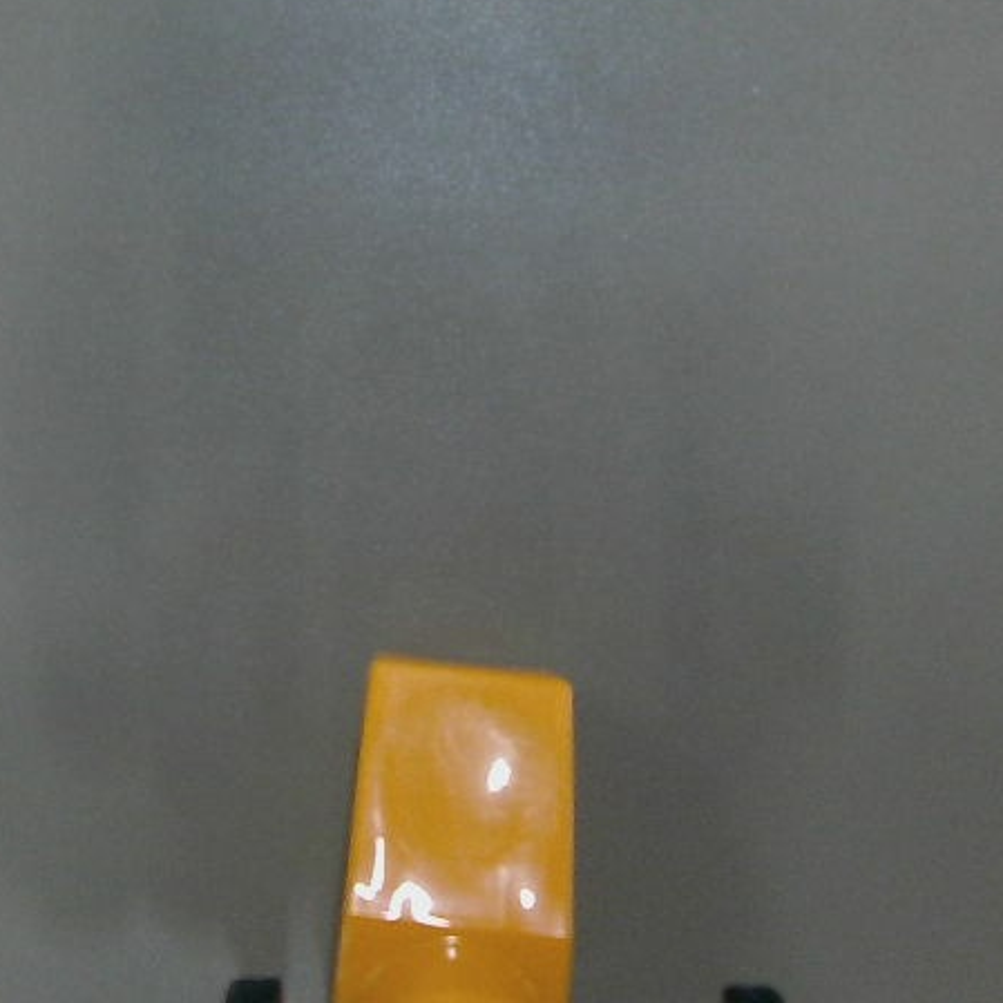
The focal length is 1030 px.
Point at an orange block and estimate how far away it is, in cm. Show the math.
Location: (461, 836)
Opposite edges: (351, 829), (572, 838)
Apparent size = sqrt((572 - 351)^2 + (838 - 829)^2) = 221 px
True size ≈ 3.1 cm
Depth = focal length * true size / apparent size = 1030 * 3.1 / 221 = 14.4 cm
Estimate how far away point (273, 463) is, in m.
0.182
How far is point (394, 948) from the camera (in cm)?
14.0
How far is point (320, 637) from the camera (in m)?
0.179
